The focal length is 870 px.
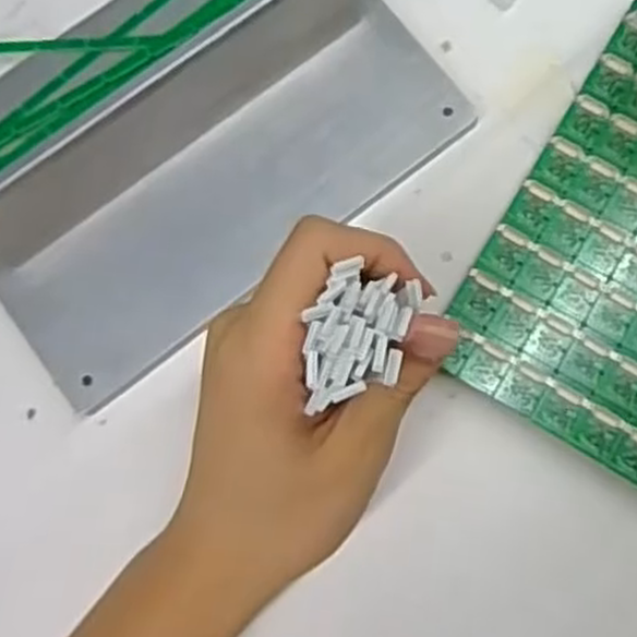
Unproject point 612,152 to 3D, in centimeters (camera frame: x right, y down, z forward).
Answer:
(11.9, -6.7, 33.7)

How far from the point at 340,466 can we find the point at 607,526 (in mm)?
121

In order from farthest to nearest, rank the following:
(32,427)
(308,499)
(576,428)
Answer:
1. (32,427)
2. (576,428)
3. (308,499)

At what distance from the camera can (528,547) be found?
0.334 m

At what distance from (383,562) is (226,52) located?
0.202 meters

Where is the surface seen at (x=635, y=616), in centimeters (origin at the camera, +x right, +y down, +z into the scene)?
(12.3, 11.5, 33.3)

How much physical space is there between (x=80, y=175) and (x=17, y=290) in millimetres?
59

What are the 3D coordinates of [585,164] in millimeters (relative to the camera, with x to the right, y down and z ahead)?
(107, -62, 336)

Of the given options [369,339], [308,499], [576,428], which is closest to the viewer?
[369,339]

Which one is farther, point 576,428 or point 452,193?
point 452,193

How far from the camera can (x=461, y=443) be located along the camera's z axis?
0.340 meters

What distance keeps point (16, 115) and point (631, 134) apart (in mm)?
254

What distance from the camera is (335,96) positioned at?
35.5cm

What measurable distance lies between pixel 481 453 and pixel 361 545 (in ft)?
0.191

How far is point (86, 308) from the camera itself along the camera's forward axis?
1.142 feet

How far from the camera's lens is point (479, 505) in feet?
1.107

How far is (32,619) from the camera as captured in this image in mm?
346

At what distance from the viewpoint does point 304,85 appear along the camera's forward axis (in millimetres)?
355

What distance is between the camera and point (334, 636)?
13.23 inches

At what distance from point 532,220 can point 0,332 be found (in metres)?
0.218

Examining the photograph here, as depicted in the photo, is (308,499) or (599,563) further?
(599,563)

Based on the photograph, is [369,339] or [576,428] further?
[576,428]

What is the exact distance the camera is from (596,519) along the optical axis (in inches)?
13.08
